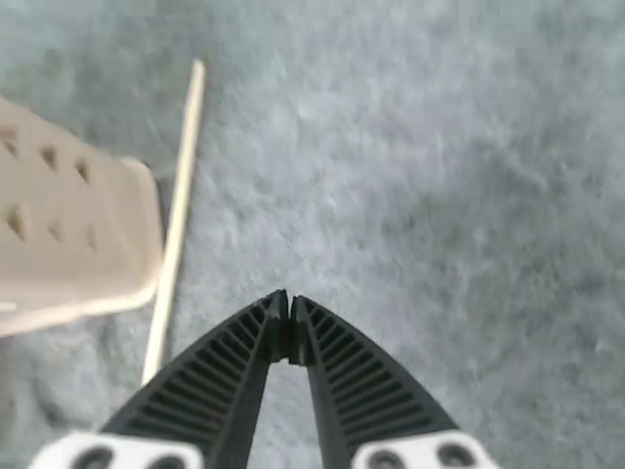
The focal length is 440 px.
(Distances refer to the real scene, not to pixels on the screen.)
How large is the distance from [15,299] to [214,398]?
0.309 feet

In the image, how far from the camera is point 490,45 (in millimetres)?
187

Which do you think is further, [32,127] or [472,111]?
[472,111]

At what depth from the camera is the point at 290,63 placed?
0.210 metres

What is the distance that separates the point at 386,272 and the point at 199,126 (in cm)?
11.6

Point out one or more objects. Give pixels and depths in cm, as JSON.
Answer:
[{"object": "chopstick", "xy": [176, 219], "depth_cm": 21.0}]

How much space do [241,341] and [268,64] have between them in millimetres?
148

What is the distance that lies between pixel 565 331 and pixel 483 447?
52 mm

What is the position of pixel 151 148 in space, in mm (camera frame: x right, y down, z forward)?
(-85, -44, 222)

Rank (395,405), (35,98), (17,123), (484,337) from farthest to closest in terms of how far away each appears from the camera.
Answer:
(35,98), (484,337), (17,123), (395,405)

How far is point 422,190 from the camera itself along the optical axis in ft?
0.608

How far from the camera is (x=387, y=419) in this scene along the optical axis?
0.278 feet

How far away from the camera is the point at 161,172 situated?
0.719 feet

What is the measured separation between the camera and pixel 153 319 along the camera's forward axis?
207 millimetres

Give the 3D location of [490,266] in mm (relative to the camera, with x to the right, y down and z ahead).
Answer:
(67, 12, 174)

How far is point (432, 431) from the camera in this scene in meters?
0.082

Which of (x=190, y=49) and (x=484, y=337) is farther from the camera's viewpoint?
(x=190, y=49)

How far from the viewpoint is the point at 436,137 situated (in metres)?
0.187
